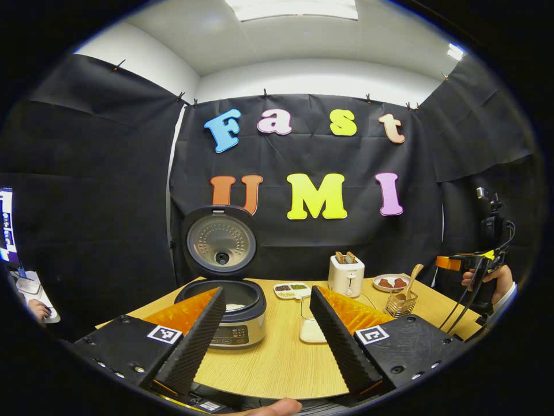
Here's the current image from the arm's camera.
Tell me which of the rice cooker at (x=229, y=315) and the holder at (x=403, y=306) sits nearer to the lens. rice cooker
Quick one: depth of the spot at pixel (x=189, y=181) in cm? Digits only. 108.0
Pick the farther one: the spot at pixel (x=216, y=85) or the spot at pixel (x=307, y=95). spot at pixel (x=216, y=85)
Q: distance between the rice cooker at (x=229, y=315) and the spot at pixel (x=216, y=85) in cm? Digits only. 240.4
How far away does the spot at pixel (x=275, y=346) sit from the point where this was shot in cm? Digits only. 34.4
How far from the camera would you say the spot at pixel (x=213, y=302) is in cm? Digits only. 11.0
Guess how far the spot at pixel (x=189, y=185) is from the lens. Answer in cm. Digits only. 107.6
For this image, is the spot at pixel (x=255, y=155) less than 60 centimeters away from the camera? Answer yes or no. no
